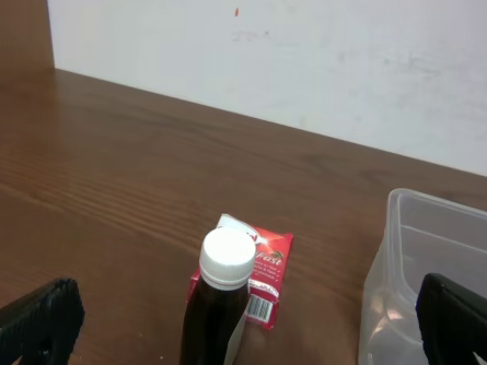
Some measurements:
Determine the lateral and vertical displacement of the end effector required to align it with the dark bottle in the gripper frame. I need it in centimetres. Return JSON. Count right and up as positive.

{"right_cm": -1.2, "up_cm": -7.7}

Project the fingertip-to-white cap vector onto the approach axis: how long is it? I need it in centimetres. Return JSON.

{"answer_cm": 7.7}

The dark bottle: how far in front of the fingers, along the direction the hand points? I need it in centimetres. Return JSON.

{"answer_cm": 7.0}

